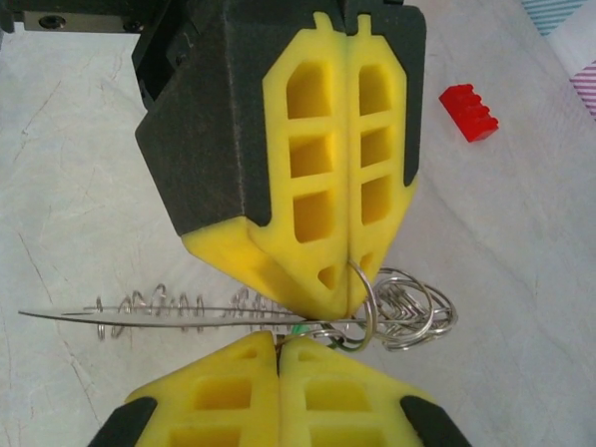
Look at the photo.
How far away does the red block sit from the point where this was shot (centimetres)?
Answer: 42.4 centimeters
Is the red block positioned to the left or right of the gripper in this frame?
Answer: right
